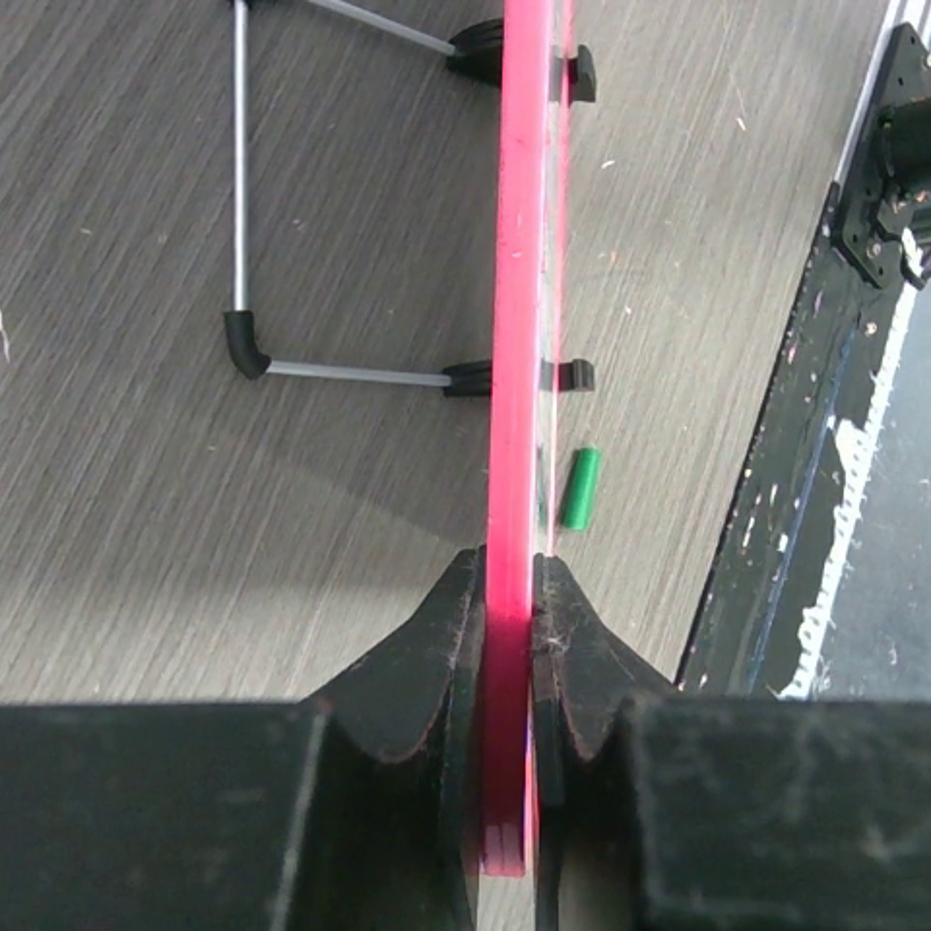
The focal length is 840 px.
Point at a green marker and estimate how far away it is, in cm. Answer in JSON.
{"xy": [582, 474], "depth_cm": 42.4}
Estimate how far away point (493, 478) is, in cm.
11.4
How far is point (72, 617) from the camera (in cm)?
28.6
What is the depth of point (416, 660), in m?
0.095
